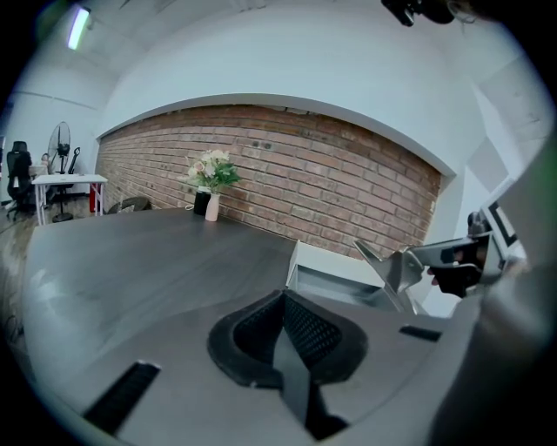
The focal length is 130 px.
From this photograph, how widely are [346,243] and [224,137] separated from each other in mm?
933

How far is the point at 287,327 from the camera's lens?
0.091 meters

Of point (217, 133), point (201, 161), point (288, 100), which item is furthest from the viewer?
point (217, 133)

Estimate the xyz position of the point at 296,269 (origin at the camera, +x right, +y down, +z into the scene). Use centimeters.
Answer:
(3.4, 10.1, 27.8)

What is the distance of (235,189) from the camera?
70.9 centimetres

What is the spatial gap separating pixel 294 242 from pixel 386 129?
0.719 metres

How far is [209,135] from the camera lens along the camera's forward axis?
69.0 cm

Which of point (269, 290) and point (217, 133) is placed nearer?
point (269, 290)

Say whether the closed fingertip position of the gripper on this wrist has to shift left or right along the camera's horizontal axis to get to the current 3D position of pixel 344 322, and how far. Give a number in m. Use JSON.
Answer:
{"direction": "right", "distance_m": 0.025}

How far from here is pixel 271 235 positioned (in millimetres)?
658

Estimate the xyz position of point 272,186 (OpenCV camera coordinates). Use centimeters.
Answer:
(-4.1, -19.1, 67.3)

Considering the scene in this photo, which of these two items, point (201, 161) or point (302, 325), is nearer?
point (302, 325)

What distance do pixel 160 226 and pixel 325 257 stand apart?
563 mm

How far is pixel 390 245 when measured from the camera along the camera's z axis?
607mm

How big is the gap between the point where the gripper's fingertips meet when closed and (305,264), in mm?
189

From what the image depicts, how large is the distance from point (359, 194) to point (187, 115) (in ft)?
4.200

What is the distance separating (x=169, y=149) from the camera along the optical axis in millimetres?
758

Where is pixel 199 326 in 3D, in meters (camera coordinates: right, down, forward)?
(-0.116, 0.148, 0.142)

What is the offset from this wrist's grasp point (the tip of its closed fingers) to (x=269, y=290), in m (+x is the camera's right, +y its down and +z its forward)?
(-0.033, 0.095, 0.161)

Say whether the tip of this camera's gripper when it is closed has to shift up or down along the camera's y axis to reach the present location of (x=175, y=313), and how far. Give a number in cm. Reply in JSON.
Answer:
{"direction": "down", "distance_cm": 8.2}

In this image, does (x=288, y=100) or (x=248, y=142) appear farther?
(x=248, y=142)

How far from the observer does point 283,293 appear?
9.7cm

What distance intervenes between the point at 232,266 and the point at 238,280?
57 mm

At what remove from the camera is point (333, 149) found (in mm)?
591

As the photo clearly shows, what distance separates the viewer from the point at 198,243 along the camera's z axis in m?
0.367

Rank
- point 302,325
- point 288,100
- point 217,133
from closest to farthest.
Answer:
point 302,325 < point 288,100 < point 217,133

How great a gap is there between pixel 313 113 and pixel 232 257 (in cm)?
78.5
